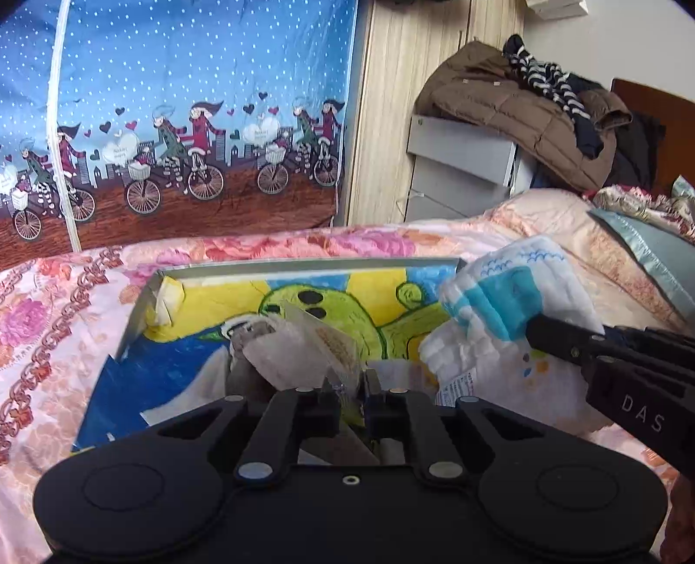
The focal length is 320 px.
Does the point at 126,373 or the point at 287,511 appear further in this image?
the point at 126,373

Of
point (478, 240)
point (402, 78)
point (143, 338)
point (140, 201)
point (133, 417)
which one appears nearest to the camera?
point (133, 417)

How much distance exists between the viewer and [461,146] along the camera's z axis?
2.486 feet

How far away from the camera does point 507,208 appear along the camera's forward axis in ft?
2.044

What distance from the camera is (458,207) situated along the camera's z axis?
0.866 m

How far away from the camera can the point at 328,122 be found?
0.845 metres

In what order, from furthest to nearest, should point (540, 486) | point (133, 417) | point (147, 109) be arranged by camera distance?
1. point (147, 109)
2. point (133, 417)
3. point (540, 486)

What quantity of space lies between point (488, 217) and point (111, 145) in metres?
0.890

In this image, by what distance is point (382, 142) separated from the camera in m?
0.944

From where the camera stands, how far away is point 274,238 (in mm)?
413

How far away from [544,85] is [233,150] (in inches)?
34.49

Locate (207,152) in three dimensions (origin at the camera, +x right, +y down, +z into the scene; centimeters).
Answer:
(-36.7, -37.5, 70.8)

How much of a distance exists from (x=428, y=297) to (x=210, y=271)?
23.7cm

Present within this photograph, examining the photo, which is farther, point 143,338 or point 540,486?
point 143,338

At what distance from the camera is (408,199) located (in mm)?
1083

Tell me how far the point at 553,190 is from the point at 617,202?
179mm

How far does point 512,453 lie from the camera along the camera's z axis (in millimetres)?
61

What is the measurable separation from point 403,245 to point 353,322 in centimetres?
17.4

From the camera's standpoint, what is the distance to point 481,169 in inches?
28.40

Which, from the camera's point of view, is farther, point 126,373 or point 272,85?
point 272,85

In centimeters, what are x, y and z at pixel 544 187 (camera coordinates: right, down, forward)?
(48.9, -28.4, 68.3)

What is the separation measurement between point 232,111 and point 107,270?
0.570 meters

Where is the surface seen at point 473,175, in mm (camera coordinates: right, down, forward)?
(323, -327, 777)
